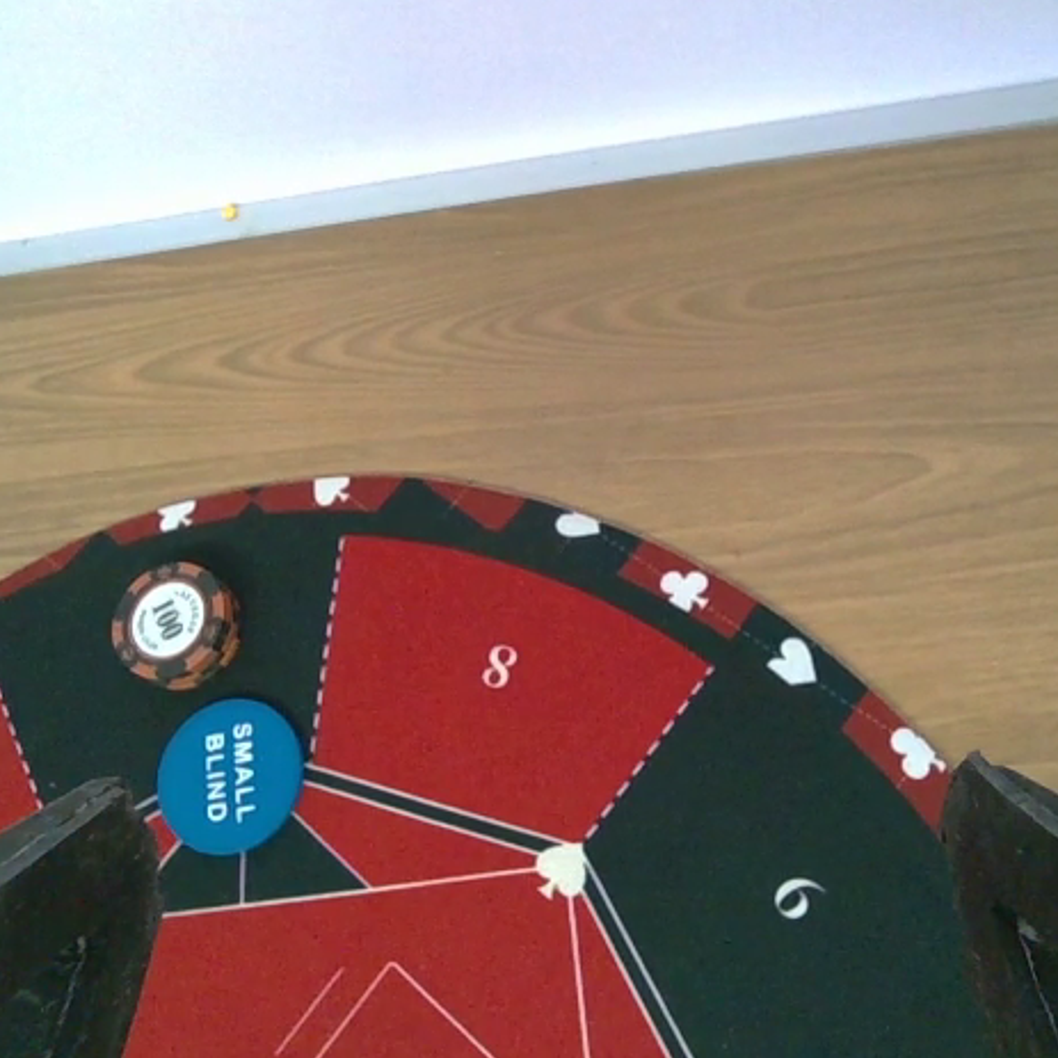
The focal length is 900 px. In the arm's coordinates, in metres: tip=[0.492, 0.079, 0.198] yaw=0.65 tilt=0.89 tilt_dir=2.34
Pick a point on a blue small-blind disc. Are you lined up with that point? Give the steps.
Blue small-blind disc: pixel (229, 778)
Where the gripper would land if it went straight down: (642, 883)
Offset right in the picture ~ -0.129 m
Offset up in the picture ~ 0.033 m
Picture right, in the arm's axes = (cos(yaw), sin(yaw)) = (cos(0.65), sin(0.65)) = (0.796, 0.605)
Picture up, in the arm's axes = (-sin(yaw), cos(yaw)) = (-0.605, 0.796)
Move = offset right * picture right + offset up * picture up = -0.129 * (0.796, 0.605) + 0.033 * (-0.605, 0.796) = (-0.123, -0.052) m
Target = tip + move = (0.492, 0.079) + (-0.123, -0.052) = (0.369, 0.027) m
Length of the move = sqrt((-0.123)**2 + (-0.052)**2) = 0.134 m
Lined up (within 0.02 m)? 0.134 >= 0.02, so no
